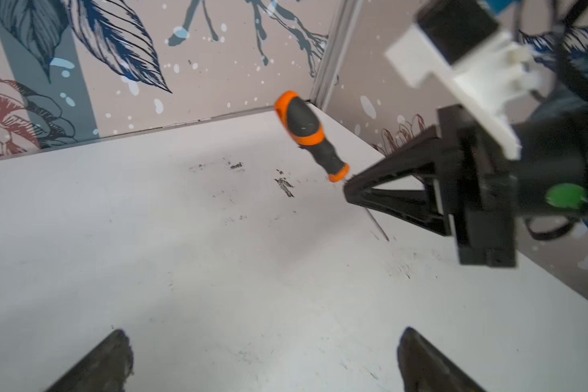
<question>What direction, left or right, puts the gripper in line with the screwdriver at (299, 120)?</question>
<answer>right</answer>
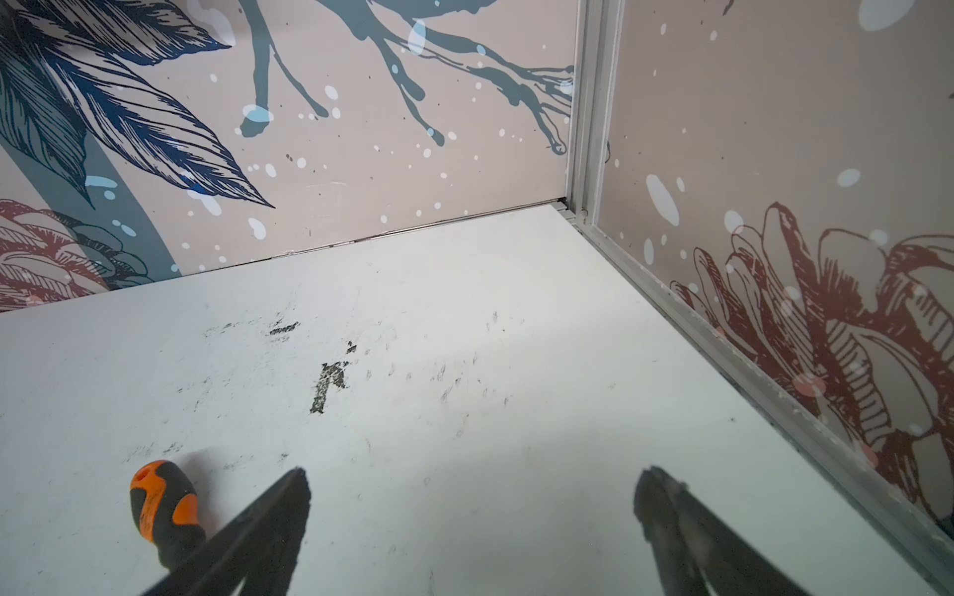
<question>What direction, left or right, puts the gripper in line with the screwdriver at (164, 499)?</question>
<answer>left</answer>
